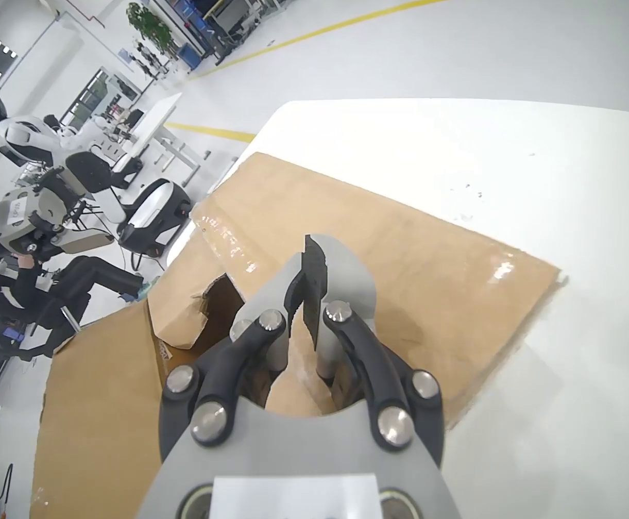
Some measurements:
1. Give me the range from the camera to the point at (456, 196). Roughly is fine.
31 centimetres
2. More than 20 centimetres between the camera and the point at (313, 308)? True or false?
False
3. Can you tell me whether the point at (480, 452) or the point at (392, 107) is closer to the camera?
The point at (480, 452)
4. Work out how far the point at (456, 196) is from the point at (273, 308). Roughly is fine.
30 centimetres
